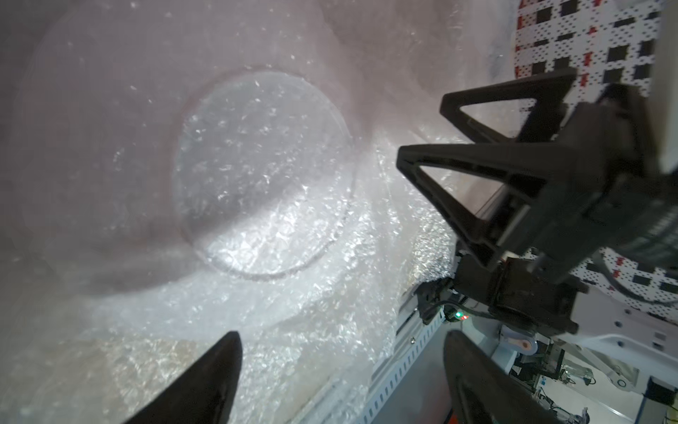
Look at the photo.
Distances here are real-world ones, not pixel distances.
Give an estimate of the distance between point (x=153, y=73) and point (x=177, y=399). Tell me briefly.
It comes to 13.2 centimeters.
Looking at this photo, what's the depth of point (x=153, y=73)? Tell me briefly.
It's about 11.7 centimeters away.
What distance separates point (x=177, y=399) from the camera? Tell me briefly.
6.2 centimeters.
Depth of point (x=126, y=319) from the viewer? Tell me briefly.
Looks like 12.9 centimeters.
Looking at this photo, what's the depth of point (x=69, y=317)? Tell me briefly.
I'd estimate 11.5 centimeters.
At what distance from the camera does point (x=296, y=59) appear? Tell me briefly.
It's 16.3 centimeters away.
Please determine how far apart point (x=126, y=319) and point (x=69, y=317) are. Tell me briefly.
2.2 centimeters
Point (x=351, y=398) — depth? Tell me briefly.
About 27.5 centimeters.
